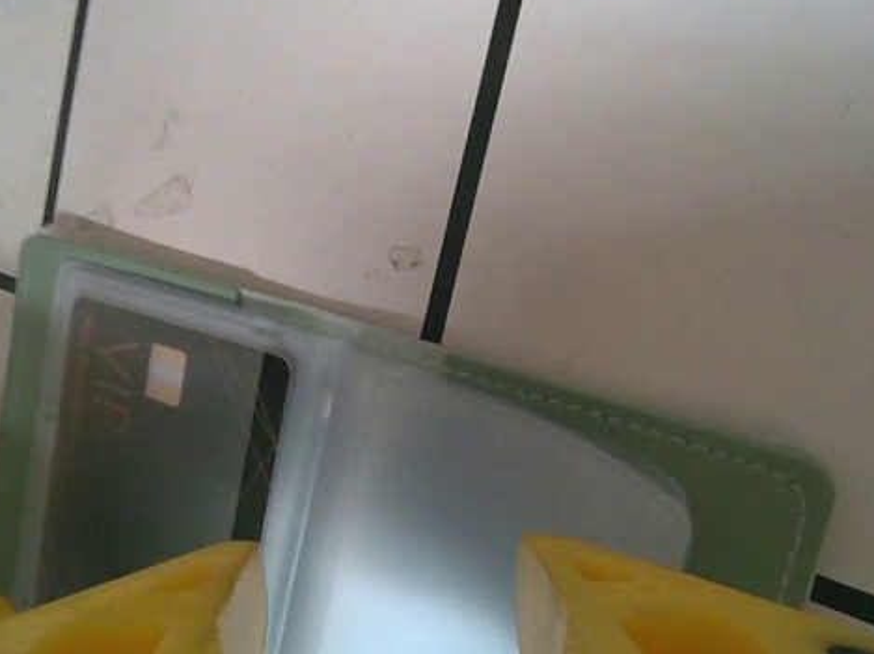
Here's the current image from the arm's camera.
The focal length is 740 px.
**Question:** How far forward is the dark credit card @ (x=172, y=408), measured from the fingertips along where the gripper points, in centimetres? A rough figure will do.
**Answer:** 5

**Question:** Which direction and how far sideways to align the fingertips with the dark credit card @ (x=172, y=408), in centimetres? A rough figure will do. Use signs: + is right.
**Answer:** -4

